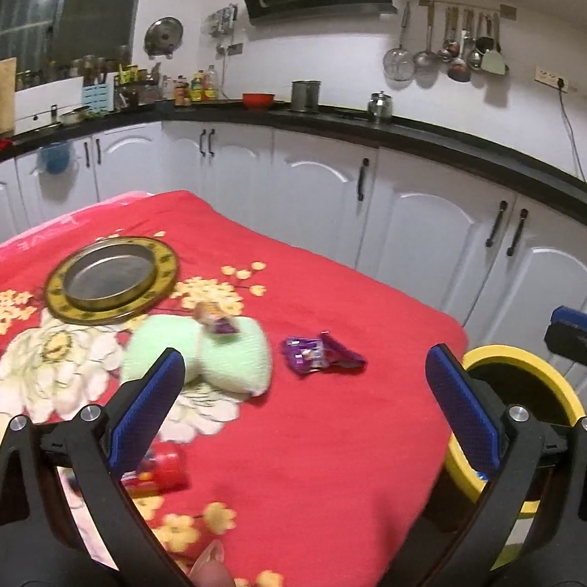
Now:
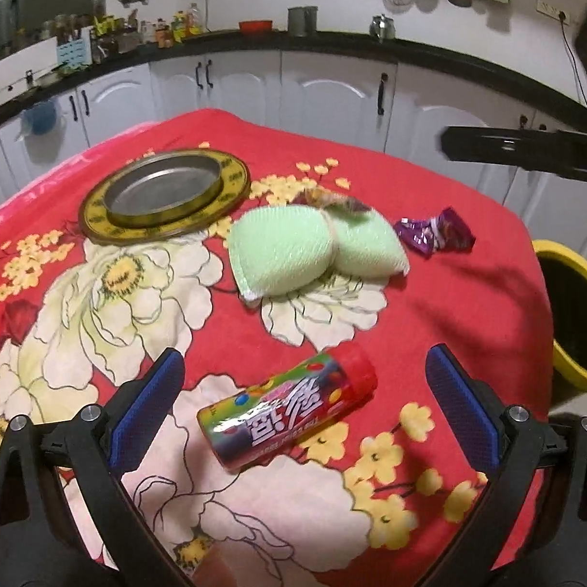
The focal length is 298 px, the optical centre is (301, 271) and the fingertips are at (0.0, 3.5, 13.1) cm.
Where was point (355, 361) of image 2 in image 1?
[169, 458]
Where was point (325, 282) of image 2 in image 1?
[193, 387]
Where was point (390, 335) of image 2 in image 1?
[224, 444]
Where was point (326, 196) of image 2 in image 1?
[205, 315]
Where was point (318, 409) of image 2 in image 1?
[132, 480]
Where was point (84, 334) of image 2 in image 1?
[23, 382]
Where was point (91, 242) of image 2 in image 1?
[47, 311]
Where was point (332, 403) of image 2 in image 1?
[143, 480]
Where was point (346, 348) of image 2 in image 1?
[166, 446]
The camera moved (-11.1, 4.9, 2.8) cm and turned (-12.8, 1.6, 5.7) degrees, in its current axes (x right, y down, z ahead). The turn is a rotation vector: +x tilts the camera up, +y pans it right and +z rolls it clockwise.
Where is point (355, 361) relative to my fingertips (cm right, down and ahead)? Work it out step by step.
Match in image 1: (169, 458)
Lens distortion: too large to triangulate
Estimated depth ≈ 14.7 cm
Right of the camera ≈ 2.8 cm
Down from the camera ≈ 4.7 cm
From the fingertips = (right, down, depth) - fingertips = (2.8, 4.7, 14.7) - (0.0, 3.5, 13.1) = (2.8, 1.2, 1.6) cm
Is that point where the fingertips would close? maybe
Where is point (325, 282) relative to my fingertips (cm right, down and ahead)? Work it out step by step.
Match in image 1: (193, 387)
Lens distortion: too large to triangulate
Estimated depth ≈ 21.7 cm
Right of the camera = (x - centre x) × depth / focal length = (325 - 301) × 21.7 / 298 = 1.7 cm
Down from the camera = (y - centre y) × depth / focal length = (282 - 271) × 21.7 / 298 = 0.8 cm
From the fingertips = (right, down, depth) - fingertips = (1.7, 0.8, 21.7) - (0.0, 3.5, 13.1) = (1.7, -2.7, 8.6) cm
Is that point where the fingertips would close? no
